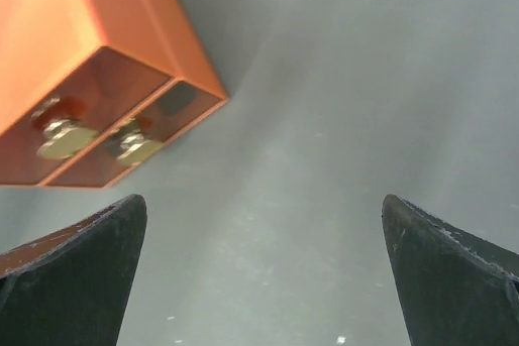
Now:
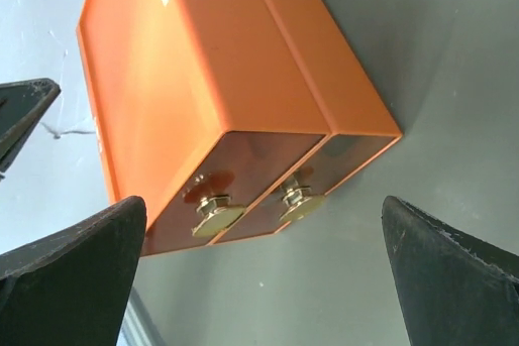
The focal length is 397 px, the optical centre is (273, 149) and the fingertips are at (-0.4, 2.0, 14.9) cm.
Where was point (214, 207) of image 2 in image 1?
[68, 127]
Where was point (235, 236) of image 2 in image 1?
[67, 182]
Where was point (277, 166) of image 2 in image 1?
[127, 101]
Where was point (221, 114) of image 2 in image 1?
[98, 31]
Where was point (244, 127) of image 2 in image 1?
[116, 47]
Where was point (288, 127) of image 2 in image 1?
[147, 59]
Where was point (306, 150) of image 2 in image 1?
[154, 90]
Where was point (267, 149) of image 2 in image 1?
[116, 92]
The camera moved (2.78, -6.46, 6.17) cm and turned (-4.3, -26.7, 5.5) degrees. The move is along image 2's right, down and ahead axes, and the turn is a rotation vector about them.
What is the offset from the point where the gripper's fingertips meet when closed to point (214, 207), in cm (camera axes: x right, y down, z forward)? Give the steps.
In image 1: (68, 127)
Lens distortion: small
Corrected for the turn = (68, 127) rotated by (4.3, 26.7, -5.5) degrees = (266, 110)
Disparity in y = 110 - 207 = -97 px
Pixels from centre = 110 - 149 = -39 px
Depth = (focal length · move down - pixels from centre · move ahead) / disparity = (397 · (-6.46) - (-39) · 6.17) / (-97) = (-2564.62 - (-240.63)) / (-97) = -2323.99 / (-97) = 24.0 cm
Right of the camera = (x - centre x) · depth / focal length = (214 - 273) · 24.0 / 397 = -3.6 cm
Down from the camera = (y - centre y) · depth / focal length = (207 - 149) · 24.0 / 397 = 3.5 cm
Offset = (right, down, depth) - fingertips = (-3.6, 3.5, 24.0) - (-0.4, 2.0, 14.9) = (-3.2, 1.5, 9.1) cm
Between the fingers? no
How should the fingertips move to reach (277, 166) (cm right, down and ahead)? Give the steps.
In image 1: (127, 101)
Lens distortion: small
Corrected for the turn = (127, 101) rotated by (4.3, 26.7, -5.5) degrees = (312, 79)
Disparity in y = 79 - 166 = -87 px
Pixels from centre = 79 - 149 = -70 px
Depth = (focal length · move down - pixels from centre · move ahead) / disparity = (397 · (-6.46) - (-70) · 6.17) / (-87) = (-2564.62 - (-431.9)) / (-87) = -2132.72 / (-87) = 24.5 cm
Right of the camera = (x - centre x) · depth / focal length = (277 - 273) · 24.5 / 397 = 0.2 cm
Down from the camera = (y - centre y) · depth / focal length = (166 - 149) · 24.5 / 397 = 1.0 cm
Offset = (right, down, depth) - fingertips = (0.2, 1.0, 24.5) - (-0.4, 2.0, 14.9) = (0.6, -1.0, 9.6) cm
Between the fingers? no
